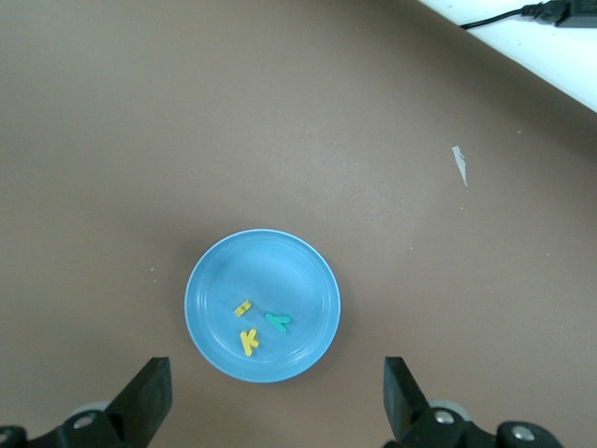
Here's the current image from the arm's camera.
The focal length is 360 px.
1. how wide the blue plate seen at [264, 266] is in millimetres? Number only.
196
